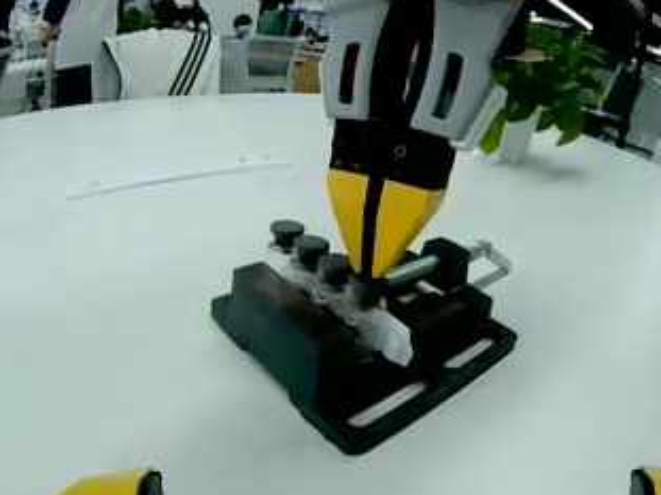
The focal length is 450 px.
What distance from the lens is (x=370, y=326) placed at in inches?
8.17

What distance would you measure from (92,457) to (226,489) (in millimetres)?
65

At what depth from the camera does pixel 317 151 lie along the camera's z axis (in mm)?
673

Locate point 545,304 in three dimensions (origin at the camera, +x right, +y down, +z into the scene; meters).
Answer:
(0.176, 0.046, 0.338)

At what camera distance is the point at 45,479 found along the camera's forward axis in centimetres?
14.9

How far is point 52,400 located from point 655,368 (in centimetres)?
39.8

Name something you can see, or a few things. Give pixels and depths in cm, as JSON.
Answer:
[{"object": "vise", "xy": [362, 351], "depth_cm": 20.8}]

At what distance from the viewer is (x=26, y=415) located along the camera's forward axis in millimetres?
178

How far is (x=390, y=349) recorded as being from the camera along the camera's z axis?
0.685 feet

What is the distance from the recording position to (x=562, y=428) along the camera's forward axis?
0.211 metres

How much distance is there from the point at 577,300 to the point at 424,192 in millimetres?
248

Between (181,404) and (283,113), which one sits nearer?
(181,404)

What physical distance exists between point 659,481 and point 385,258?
0.149m

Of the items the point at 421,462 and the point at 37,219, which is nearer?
the point at 421,462

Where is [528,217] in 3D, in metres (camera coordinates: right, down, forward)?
(0.248, -0.041, 0.531)

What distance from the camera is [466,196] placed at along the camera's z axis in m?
0.572

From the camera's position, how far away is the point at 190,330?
10.25 inches

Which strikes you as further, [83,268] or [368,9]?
[83,268]
